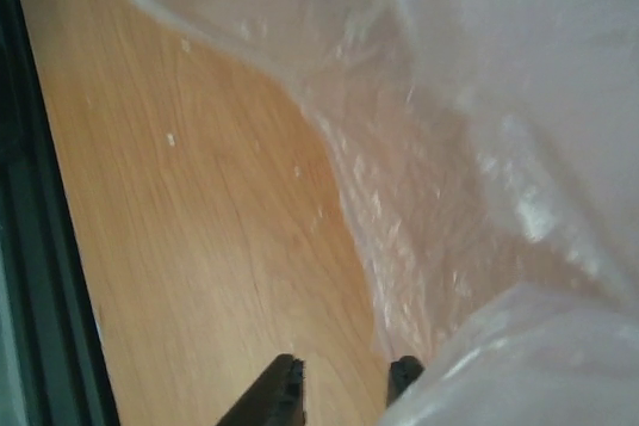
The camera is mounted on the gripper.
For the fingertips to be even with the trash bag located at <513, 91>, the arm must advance 21.0 cm.
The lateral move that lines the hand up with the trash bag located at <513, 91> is 9.6 cm to the right.
